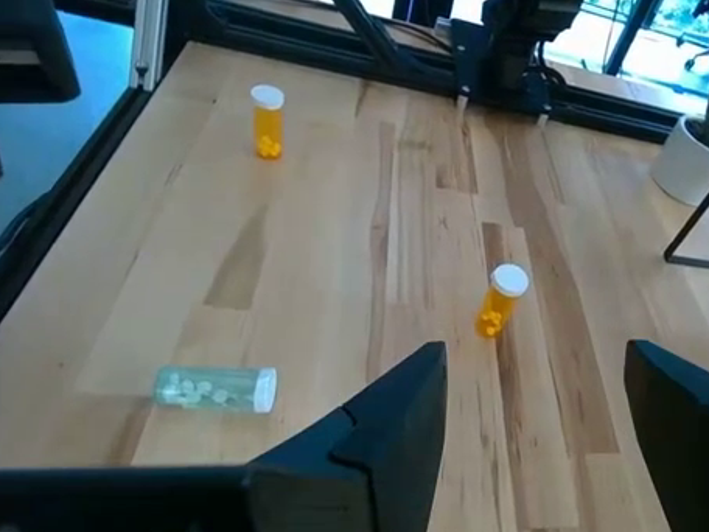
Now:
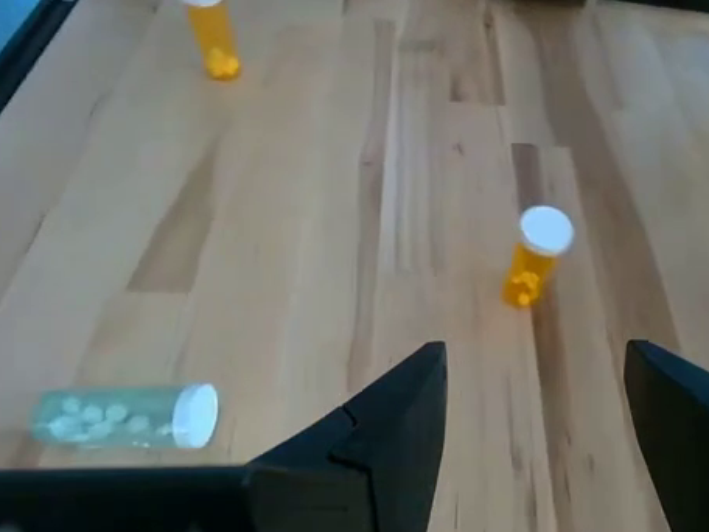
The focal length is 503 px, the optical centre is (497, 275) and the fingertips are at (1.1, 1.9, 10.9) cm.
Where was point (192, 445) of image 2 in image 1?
[264, 410]
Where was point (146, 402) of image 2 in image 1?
[226, 380]
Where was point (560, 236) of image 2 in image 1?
[520, 284]
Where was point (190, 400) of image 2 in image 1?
[264, 378]
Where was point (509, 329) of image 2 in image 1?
[480, 351]
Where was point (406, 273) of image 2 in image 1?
[406, 306]
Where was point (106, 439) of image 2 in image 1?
[199, 403]
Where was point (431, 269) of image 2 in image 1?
[424, 305]
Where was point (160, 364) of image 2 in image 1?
[229, 358]
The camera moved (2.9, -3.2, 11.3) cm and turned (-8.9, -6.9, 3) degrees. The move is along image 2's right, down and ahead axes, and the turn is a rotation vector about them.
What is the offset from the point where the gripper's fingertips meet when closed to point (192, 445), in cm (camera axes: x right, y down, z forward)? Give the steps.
Same point in image 1: (264, 410)
Lens distortion: small
With the camera's turn undone = (264, 410) rotated by (8.9, 6.9, -3) degrees = (344, 334)
Shift in x = 344 − 192 = 152 px
Pixels from centre = 344 − 497 = -153 px
Depth = (focal length × move right − pixels from centre × move ahead) / shift = (503 × 2.9 − (-153) × 11.3) / 152 = (1458.7 − (-1728.9)) / 152 = 3187.6 / 152 = 21.0 cm
Right of the camera ≈ -13.0 cm
Down from the camera ≈ 7.2 cm
Offset = (right, down, depth) − fingertips = (-13.0, 7.2, 21.0) − (1.1, 1.9, 10.9) = (-14.1, 5.3, 10.1) cm
Between the fingers? no
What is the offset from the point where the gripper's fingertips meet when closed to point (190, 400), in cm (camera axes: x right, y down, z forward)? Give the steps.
Same point in image 1: (264, 378)
Lens distortion: small
With the camera's turn undone = (264, 378) rotated by (8.9, 6.9, -3) degrees = (341, 305)
Shift in x = 341 − 190 = 151 px
Pixels from centre = 341 − 497 = -156 px
Depth = (focal length × move right − pixels from centre × move ahead) / shift = (503 × 2.9 − (-156) × 11.3) / 151 = (1458.7 − (-1762.8)) / 151 = 3221.5 / 151 = 21.3 cm
Right of the camera ≈ -13.2 cm
Down from the camera ≈ 5.4 cm
Offset = (right, down, depth) − fingertips = (-13.2, 5.4, 21.3) − (1.1, 1.9, 10.9) = (-14.3, 3.5, 10.4) cm
Between the fingers? no
